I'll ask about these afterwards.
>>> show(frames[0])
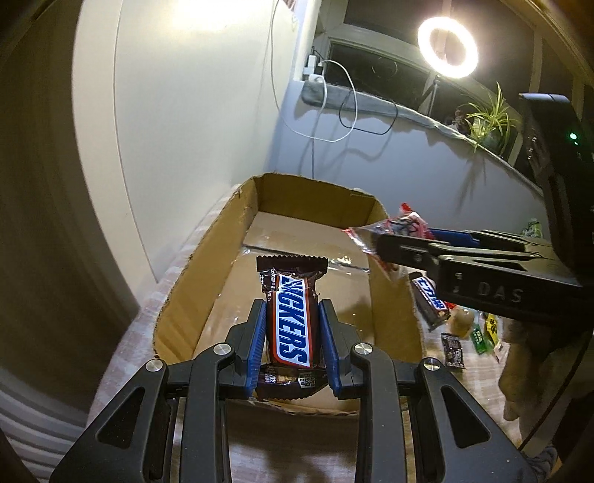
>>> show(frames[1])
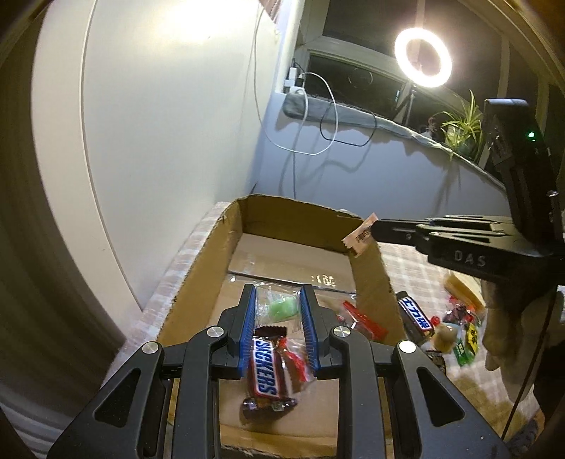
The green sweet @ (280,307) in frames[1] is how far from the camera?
114 mm
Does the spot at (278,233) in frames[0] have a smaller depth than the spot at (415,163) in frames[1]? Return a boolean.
true
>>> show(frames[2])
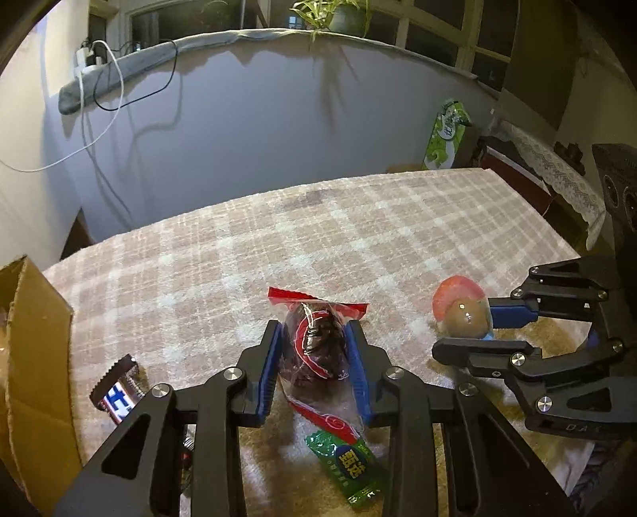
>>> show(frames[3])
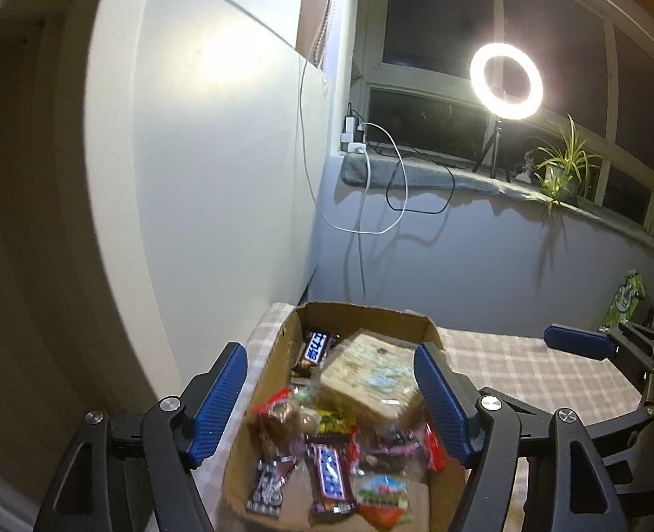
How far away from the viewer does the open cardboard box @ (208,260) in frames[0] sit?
184 mm
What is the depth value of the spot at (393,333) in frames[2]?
141 mm
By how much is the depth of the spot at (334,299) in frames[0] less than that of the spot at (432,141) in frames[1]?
325 mm
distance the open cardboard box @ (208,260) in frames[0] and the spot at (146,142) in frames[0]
118 mm
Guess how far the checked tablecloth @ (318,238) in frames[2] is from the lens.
186 mm
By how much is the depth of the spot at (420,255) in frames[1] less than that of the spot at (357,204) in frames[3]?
403 mm
